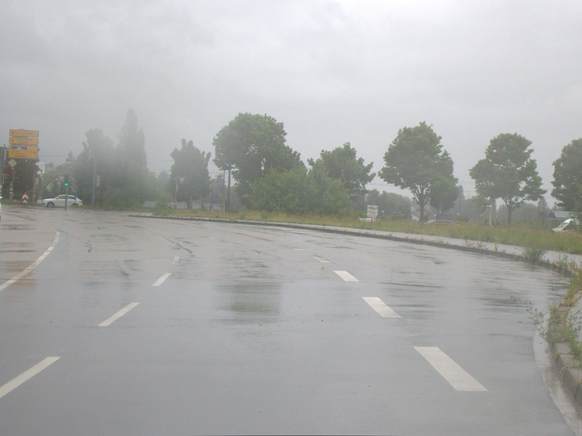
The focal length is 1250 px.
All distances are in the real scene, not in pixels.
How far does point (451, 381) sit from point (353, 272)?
13227mm

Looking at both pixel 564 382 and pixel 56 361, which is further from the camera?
pixel 56 361

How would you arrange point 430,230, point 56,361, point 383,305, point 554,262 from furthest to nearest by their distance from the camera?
point 430,230, point 554,262, point 383,305, point 56,361

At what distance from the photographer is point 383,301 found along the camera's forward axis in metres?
18.2

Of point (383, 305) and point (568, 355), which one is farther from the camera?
point (383, 305)

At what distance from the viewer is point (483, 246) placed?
40668 millimetres

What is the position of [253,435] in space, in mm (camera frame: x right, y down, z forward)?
(-239, 1380, 7960)

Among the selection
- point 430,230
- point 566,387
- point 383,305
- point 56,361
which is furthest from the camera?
point 430,230

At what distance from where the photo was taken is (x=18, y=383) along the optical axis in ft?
32.2

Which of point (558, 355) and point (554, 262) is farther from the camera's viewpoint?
point (554, 262)

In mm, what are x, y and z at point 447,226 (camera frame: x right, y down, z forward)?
(6813, 392, 54157)

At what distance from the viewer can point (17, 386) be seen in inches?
377

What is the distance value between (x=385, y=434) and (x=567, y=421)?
1.49 meters

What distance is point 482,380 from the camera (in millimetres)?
10488

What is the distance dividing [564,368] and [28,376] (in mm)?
4430

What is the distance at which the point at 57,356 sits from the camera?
11.2 m

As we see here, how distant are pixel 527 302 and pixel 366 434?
16.4 feet

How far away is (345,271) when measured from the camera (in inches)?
951

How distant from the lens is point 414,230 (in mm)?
54680

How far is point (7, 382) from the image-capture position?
31.5ft

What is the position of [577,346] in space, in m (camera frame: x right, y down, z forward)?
(2.59, 1.16, 11.27)

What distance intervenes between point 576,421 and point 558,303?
6507 millimetres

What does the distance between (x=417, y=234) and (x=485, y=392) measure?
38.7m
